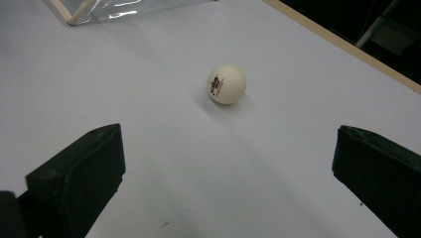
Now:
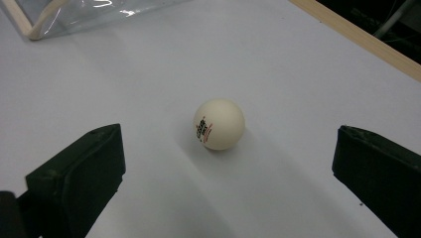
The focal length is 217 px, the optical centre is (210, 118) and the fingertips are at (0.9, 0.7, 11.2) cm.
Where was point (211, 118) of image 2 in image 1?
[223, 75]
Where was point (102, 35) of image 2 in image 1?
[127, 25]
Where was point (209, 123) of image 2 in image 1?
[221, 78]
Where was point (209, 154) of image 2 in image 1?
[218, 108]
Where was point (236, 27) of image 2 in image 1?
[233, 25]
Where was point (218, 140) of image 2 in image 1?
[227, 94]
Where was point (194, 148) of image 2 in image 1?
[205, 103]
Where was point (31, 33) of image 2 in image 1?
[71, 19]
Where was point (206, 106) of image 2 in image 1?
[217, 68]
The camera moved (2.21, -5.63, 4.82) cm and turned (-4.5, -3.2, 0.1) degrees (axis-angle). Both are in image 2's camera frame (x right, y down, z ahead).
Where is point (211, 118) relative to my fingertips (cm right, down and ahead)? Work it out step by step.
Match in image 1: (223, 75)
Lens distortion: small
Without the rotation = (223, 75) rotated by (4.5, 3.2, -0.1) degrees = (235, 57)
Parallax in y = 57 - 118 = -61 px
Pixels from centre = 57 - 118 = -61 px
Depth = (focal length * move down - pixels from centre * move ahead) / parallax = (217 * (-5.63) - (-61) * 4.82) / (-61) = (-1221.71 - (-294.02)) / (-61) = -927.69 / (-61) = 15.2 cm
Right of the camera = (x - centre x) * depth / focal length = (211 - 210) * 15.2 / 217 = 0.1 cm
Down from the camera = (y - centre y) * depth / focal length = (118 - 118) * 15.2 / 217 = 0.0 cm
From the fingertips = (right, down, depth) - fingertips = (0.1, 0.0, 15.2) - (0.9, 0.7, 11.2) = (-0.8, -0.7, 4.0) cm
Between the fingers? no
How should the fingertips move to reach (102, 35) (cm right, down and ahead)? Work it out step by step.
Match in image 1: (127, 25)
Lens distortion: small
Without the rotation = (127, 25) rotated by (4.5, 3.2, -0.1) degrees = (138, 6)
Parallax in x = 138 - 102 = 36 px
Pixels from centre = 138 - 210 = -72 px
Depth = (focal length * move right - pixels from centre * move ahead) / parallax = (217 * 2.21 - (-72) * 4.82) / 36 = (479.57 - (-347.04)) / 36 = 826.61 / 36 = 23.0 cm
Right of the camera: about -11.5 cm
Down from the camera: about -9.0 cm
From the fingertips = (right, down, depth) - fingertips = (-11.5, -9.0, 23.0) - (0.9, 0.7, 11.2) = (-12.4, -9.7, 11.8) cm
Between the fingers? no
